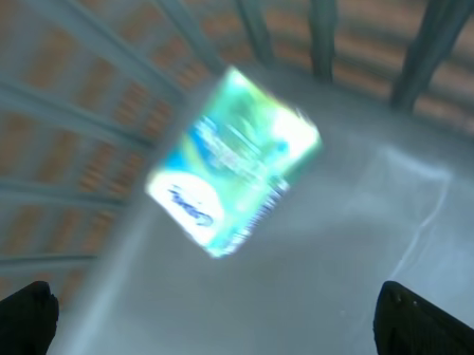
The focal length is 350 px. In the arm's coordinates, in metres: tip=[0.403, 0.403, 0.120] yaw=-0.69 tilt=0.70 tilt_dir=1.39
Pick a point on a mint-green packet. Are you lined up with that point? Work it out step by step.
Mint-green packet: pixel (221, 179)
Where the gripper would land, going straight down: (265, 269)
Offset right in the picture ≈ -0.016 m
Offset up in the picture ≈ 0.044 m
Picture right, in the arm's axes = (cos(yaw), sin(yaw)) = (cos(-0.69), sin(-0.69)) = (0.771, -0.637)
Picture up, in the arm's axes = (-sin(yaw), cos(yaw)) = (0.637, 0.771)
Move = offset right × picture right + offset up × picture up = -0.016 × (0.771, -0.637) + 0.044 × (0.637, 0.771) = (0.016, 0.044) m
New position = tip + move = (0.403, 0.403) + (0.016, 0.044) = (0.419, 0.447) m
Distance to move = √(0.016² + 0.044²) = 0.047 m
Lined up (within 0.02 m)? 0.047 ≥ 0.02, so no
